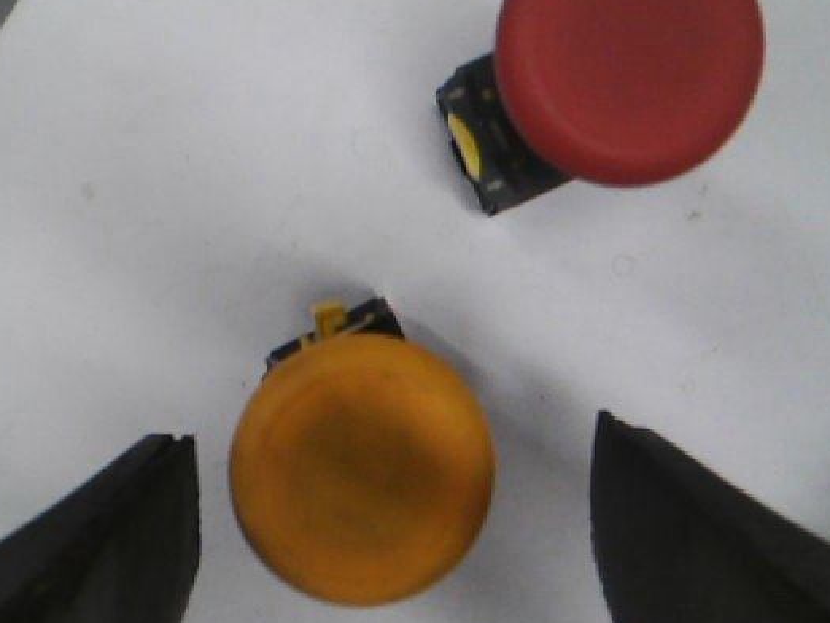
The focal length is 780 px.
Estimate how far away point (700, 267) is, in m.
0.19
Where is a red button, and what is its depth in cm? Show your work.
Location: (632, 54)
Edges: (496, 69), (760, 69)
Span in pixels = 760 - 496 = 264 px
Actual span ≈ 3.8 cm
Distance from the camera = focal length · actual span / span in pixels = 780 · 3.8 / 264 = 11.2 cm
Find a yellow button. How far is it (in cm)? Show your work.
Location: (363, 456)
Edges: (302, 590), (422, 350)
Span in pixels = √((422 - 302)² + (590 - 350)²) = 268 px
Actual span ≈ 3.9 cm
Distance from the camera = focal length · actual span / span in pixels = 780 · 3.9 / 268 = 11.4 cm
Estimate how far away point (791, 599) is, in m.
0.07
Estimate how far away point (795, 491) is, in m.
0.19
